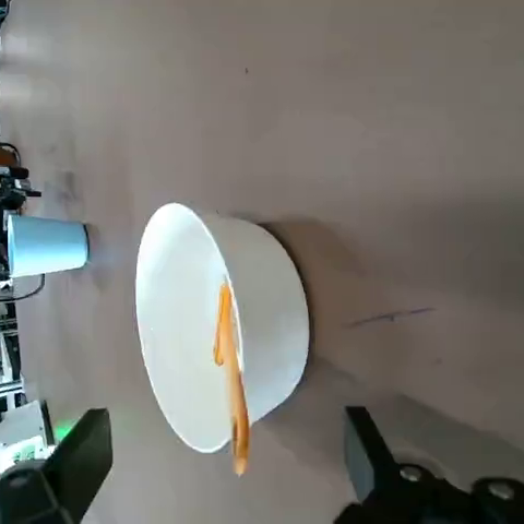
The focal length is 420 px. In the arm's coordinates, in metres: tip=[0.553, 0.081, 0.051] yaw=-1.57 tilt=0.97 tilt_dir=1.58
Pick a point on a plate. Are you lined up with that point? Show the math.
Plate: pixel (281, 316)
Going straight down, the gripper lands at: (333, 379)
Gap right in the image ≈ -0.007 m
Gap up in the image ≈ 0.031 m
Image right, in the arm's axes = (cos(yaw), sin(yaw)) = (cos(-1.57), sin(-1.57)) = (0.001, -1.000)
Image up, in the arm's axes = (-sin(yaw), cos(yaw)) = (1.000, 0.001)
Move = gap right · image right + gap up · image up = -0.007 · (0.001, -1.000) + 0.031 · (1.000, 0.001) = (0.031, 0.007) m
Target = tip + move = (0.553, 0.081) + (0.031, 0.007) = (0.584, 0.088) m
Distance to move = √(0.031² + 0.007²) = 0.032 m
Lined up (within 0.02 m)? 0.032 ≥ 0.02, so no
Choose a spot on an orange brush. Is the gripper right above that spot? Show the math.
Orange brush: pixel (234, 382)
Going straight down, the gripper lands at: (333, 379)
Gap right in the image ≈ 0.004 m
Gap up in the image ≈ 0.012 m
Image right, in the arm's axes = (cos(yaw), sin(yaw)) = (cos(-1.57), sin(-1.57)) = (0.001, -1.000)
Image up, in the arm's axes = (-sin(yaw), cos(yaw)) = (1.000, 0.001)
Move = gap right · image right + gap up · image up = 0.004 · (0.001, -1.000) + 0.012 · (1.000, 0.001) = (0.012, -0.004) m
Target = tip + move = (0.553, 0.081) + (0.012, -0.004) = (0.565, 0.077) m
Distance to move = √(0.012² + (-0.004)²) = 0.013 m
Lined up (within 0.02 m)? 0.013 < 0.02, so yes
